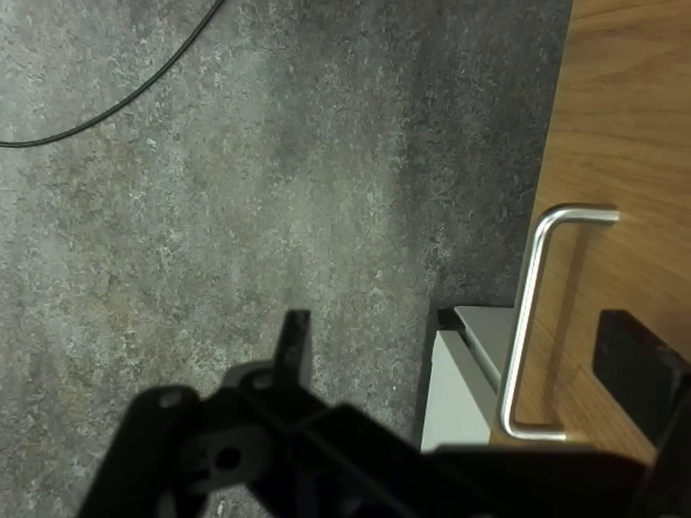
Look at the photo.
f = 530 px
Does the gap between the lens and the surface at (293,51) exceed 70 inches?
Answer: nope
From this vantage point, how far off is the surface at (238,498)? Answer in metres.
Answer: 1.252 metres
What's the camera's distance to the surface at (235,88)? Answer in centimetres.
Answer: 95.8 centimetres
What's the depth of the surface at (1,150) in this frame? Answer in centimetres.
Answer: 98.0 centimetres
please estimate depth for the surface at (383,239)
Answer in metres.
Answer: 1.059 metres
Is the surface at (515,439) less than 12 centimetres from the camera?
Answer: nope
